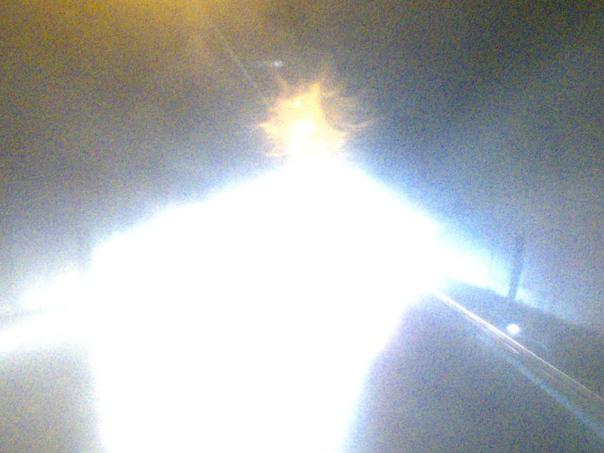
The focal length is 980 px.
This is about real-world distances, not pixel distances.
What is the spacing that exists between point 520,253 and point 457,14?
9.52m

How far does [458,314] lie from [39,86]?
385 inches

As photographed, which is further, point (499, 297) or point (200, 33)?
point (499, 297)

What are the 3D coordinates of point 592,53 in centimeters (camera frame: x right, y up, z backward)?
(432, 245, -1431)

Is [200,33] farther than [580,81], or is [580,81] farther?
[200,33]

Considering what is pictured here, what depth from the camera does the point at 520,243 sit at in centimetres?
2414

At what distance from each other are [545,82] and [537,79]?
484 mm

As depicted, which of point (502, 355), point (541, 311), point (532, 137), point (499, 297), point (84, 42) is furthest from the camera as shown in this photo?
point (499, 297)

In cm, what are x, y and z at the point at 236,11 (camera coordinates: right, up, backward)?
(-103, 327, -1593)

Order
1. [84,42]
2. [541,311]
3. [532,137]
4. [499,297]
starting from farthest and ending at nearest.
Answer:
[499,297]
[532,137]
[541,311]
[84,42]

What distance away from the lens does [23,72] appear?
18.2m

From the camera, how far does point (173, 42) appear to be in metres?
18.4

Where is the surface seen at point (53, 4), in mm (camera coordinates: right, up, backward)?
(-3748, 3212, -15370)

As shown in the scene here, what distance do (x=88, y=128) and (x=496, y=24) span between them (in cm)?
1078

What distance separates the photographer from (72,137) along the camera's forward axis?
885 inches

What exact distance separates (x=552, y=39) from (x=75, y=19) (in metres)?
7.74

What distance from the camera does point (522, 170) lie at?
22.7 m

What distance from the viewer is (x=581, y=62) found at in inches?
595

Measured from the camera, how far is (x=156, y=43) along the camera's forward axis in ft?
60.7

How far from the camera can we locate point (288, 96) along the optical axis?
971 inches

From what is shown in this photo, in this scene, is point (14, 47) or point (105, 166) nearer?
point (14, 47)

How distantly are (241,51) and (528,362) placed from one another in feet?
30.2

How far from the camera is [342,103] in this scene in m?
27.6
